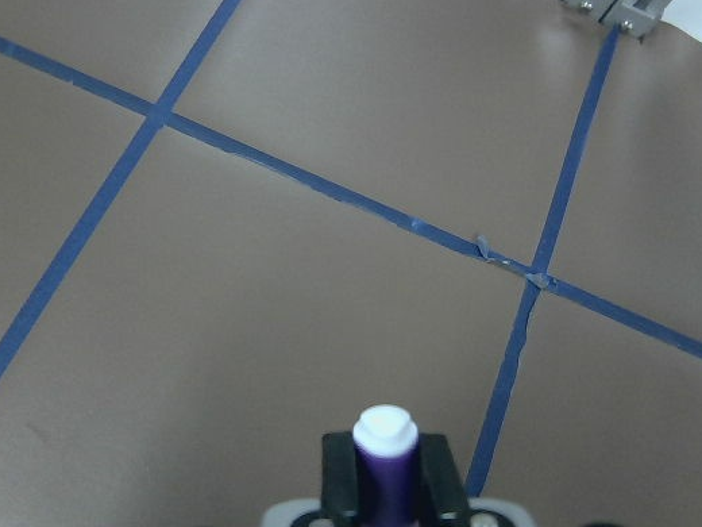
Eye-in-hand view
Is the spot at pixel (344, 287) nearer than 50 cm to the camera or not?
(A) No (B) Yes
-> B
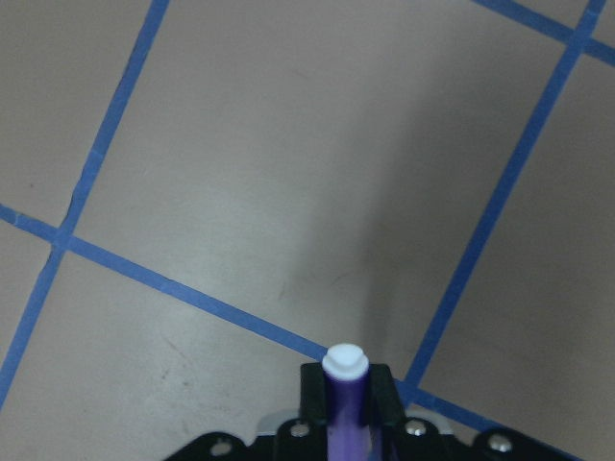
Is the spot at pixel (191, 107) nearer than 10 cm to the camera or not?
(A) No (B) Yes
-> A
